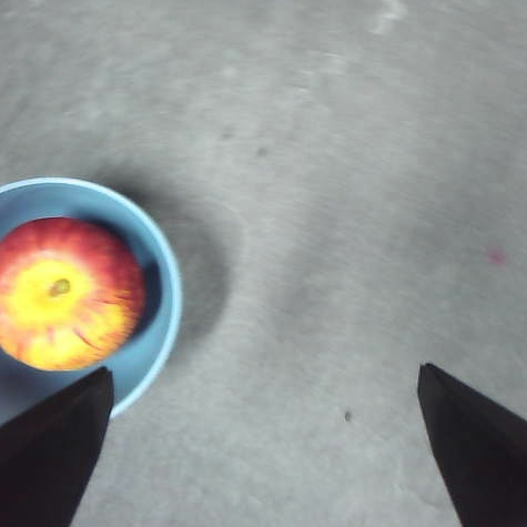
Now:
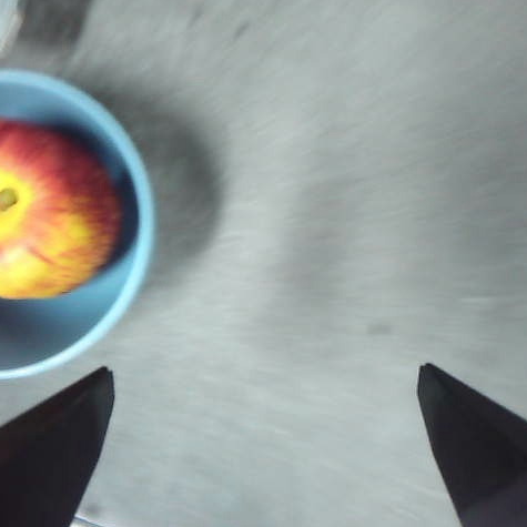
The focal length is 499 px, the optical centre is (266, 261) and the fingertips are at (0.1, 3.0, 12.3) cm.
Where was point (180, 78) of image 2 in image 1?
[206, 185]
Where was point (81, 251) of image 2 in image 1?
[114, 335]
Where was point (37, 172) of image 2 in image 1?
[91, 268]
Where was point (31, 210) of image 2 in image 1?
[81, 299]
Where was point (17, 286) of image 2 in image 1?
[56, 361]
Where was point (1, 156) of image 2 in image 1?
[63, 252]
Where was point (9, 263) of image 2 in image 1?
[55, 342]
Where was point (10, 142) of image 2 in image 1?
[72, 241]
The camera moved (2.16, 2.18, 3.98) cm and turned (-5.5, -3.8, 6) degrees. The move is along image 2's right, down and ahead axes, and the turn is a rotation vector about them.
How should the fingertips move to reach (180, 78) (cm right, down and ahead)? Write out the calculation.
Match in image 1: (206, 185)
Lens distortion: small
Without the rotation = (206, 185) rotated by (5.5, 3.8, -6) degrees = (228, 141)
Parallax in y = 141 − 78 = 63 px
Pixels from centre = 141 − 261 = -120 px
Depth = (focal length × move down − pixels from centre × move ahead) ÷ parallax = (499 × 2.18 − (-120) × 3.98) ÷ 63 = (1087.82 − (-477.6)) ÷ 63 = 1565.42 ÷ 63 = 24.8 cm
Right of the camera = (x − centre x) × depth ÷ focal length = (180 − 266) × 24.8 ÷ 499 = -4.3 cm
Down from the camera = (y − centre y) × depth ÷ focal length = (78 − 261) × 24.8 ÷ 499 = -9.1 cm
Offset = (right, down, depth) − fingertips = (-4.3, -9.1, 24.8) − (0.1, 3.0, 12.3) = (-4.4, -12.1, 12.5) cm
Between the fingers? no
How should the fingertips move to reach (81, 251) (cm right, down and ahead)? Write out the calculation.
Match in image 1: (114, 335)
Lens distortion: small
Without the rotation = (114, 335) rotated by (5.5, 3.8, -6) degrees = (157, 299)
Parallax in x = 157 − 81 = 76 px
Pixels from centre = 157 − 266 = -109 px
Depth = (focal length × move right − pixels from centre × move ahead) ÷ parallax = (499 × 2.16 − (-109) × 3.98) ÷ 76 = (1077.84 − (-433.82)) ÷ 76 = 1511.66 ÷ 76 = 19.9 cm
Right of the camera = (x − centre x) × depth ÷ focal length = (81 − 266) × 19.9 ÷ 499 = -7.4 cm
Down from the camera = (y − centre y) × depth ÷ focal length = (251 − 261) × 19.9 ÷ 499 = -0.4 cm
Offset = (right, down, depth) − fingertips = (-7.4, -0.4, 19.9) − (0.1, 3.0, 12.3) = (-7.5, -3.4, 7.6) cm
Between the fingers? no
